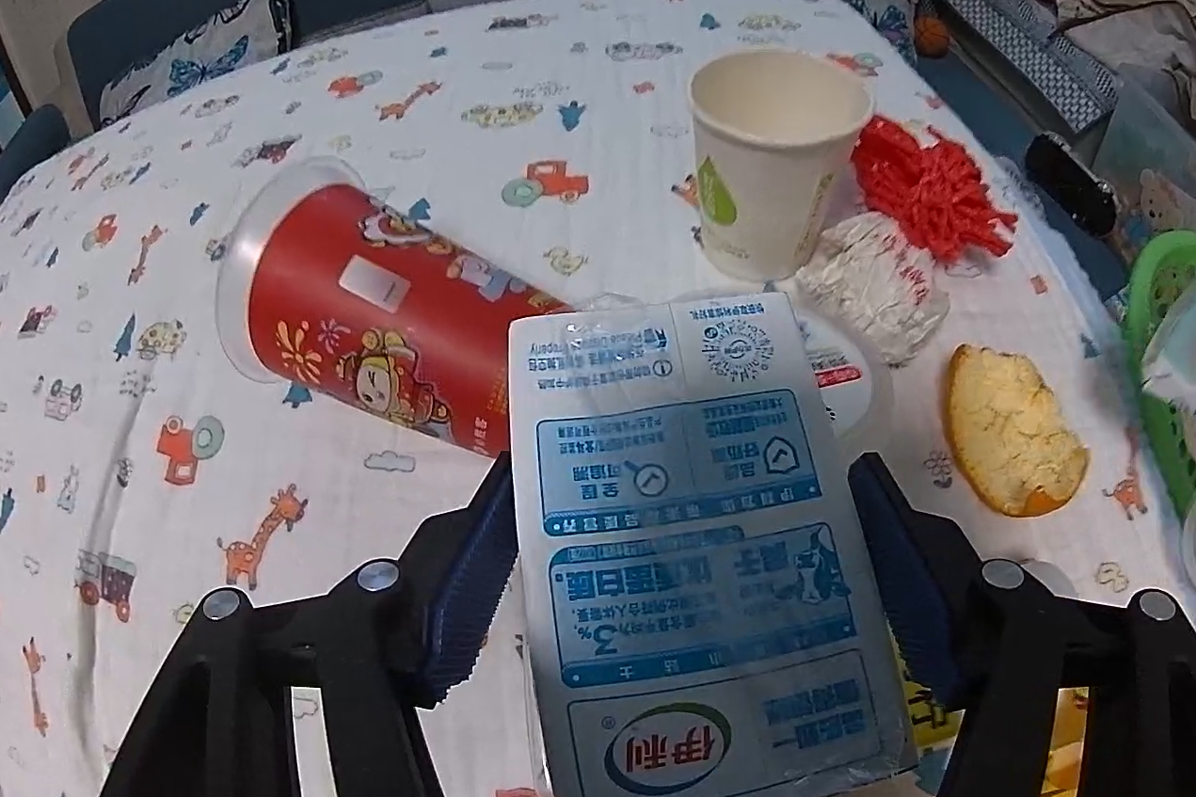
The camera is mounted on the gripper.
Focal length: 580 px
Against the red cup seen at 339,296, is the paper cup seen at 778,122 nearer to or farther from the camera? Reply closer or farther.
Farther.
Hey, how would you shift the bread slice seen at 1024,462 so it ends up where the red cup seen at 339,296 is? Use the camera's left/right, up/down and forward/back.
Left 23.1 cm; up 6.0 cm; back 2.9 cm.
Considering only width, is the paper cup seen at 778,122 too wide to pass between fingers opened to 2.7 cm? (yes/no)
Yes.
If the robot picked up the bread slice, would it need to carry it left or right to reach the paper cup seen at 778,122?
Left.
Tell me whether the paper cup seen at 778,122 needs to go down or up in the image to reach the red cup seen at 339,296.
Down.
